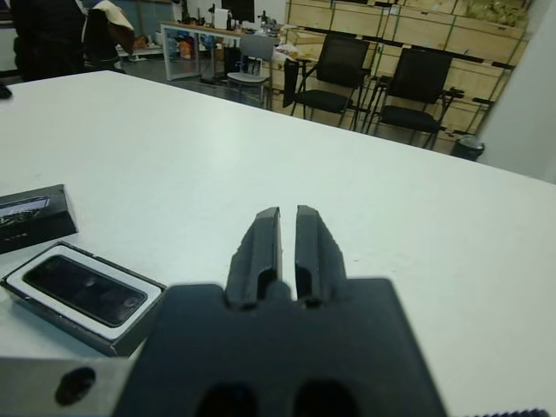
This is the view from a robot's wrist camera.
range to the spot at pixel (440,301): 23.3cm
the spot at pixel (524,148) vs the spot at pixel (428,174) depth delta: 156.5cm
the spot at pixel (449,401) depth (from camera): 16.7cm
the spot at pixel (440,109) distance from lens: 237.4cm
the spot at pixel (49,102) or the spot at pixel (106,230) in front: the spot at pixel (106,230)
the spot at pixel (440,301) to the spot at pixel (106,230) dist: 32.2cm
